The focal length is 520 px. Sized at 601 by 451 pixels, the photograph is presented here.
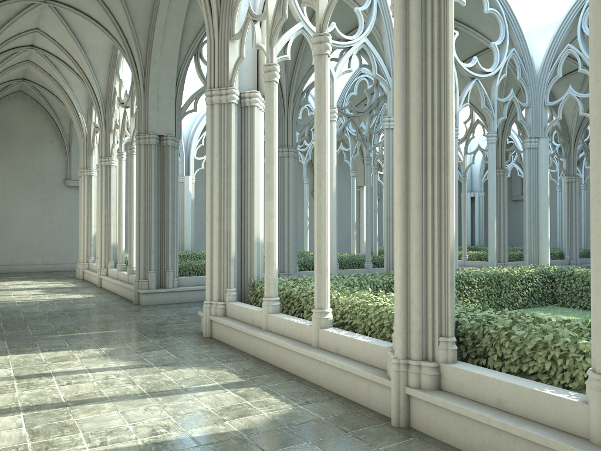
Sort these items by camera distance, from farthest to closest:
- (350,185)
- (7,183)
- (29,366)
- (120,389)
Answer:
(350,185) > (7,183) > (29,366) > (120,389)

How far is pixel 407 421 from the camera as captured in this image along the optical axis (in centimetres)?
457

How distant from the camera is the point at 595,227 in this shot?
3363 millimetres

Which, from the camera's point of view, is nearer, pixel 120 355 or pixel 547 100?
pixel 120 355

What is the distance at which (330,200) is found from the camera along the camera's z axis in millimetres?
9824

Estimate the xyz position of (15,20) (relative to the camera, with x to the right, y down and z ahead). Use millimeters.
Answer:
(-7590, -5449, 13865)

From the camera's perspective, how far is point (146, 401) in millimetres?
5247

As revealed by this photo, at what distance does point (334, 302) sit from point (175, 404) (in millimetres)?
2308

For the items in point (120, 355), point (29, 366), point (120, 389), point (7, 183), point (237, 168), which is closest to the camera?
point (120, 389)

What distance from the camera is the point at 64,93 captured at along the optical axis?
19008 millimetres

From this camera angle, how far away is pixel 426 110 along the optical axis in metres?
4.60

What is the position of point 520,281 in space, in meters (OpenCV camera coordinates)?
(4.68, 1.19, 11.08)

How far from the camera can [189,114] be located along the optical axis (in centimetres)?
2289

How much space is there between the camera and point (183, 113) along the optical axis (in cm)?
1319

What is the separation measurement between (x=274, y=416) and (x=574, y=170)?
20987 millimetres

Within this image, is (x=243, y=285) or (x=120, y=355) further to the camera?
(x=243, y=285)

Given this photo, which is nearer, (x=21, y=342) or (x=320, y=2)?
(x=320, y=2)

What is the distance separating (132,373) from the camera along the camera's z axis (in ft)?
20.7

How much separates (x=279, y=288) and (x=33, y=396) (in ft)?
11.5

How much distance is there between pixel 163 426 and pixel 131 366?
88.6 inches

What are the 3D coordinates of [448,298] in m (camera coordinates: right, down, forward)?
(1.28, 0.63, 4.51)

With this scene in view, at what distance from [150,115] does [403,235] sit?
943cm

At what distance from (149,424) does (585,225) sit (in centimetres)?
2568
